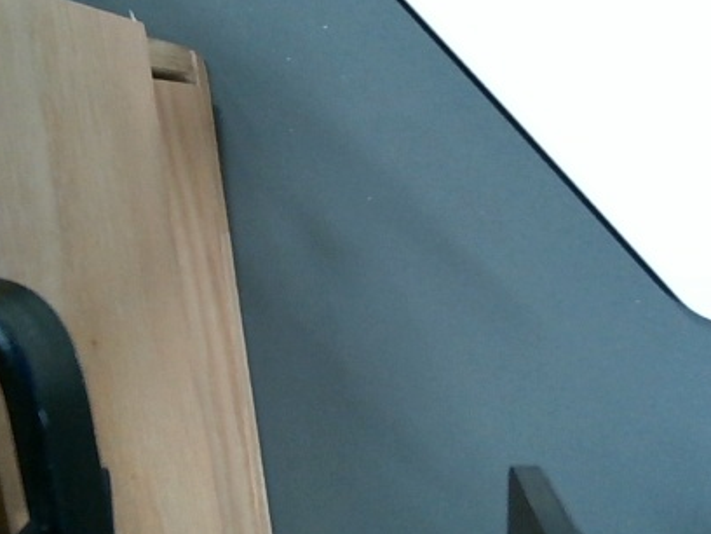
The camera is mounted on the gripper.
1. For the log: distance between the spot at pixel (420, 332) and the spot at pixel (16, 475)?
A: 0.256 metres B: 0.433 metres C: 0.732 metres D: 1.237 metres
A
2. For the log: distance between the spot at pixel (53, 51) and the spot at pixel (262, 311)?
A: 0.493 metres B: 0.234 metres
B
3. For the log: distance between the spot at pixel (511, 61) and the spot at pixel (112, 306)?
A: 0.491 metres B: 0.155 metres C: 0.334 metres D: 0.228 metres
D
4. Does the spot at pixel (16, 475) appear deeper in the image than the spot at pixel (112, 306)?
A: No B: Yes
A
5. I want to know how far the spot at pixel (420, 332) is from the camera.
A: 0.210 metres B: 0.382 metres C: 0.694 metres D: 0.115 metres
B
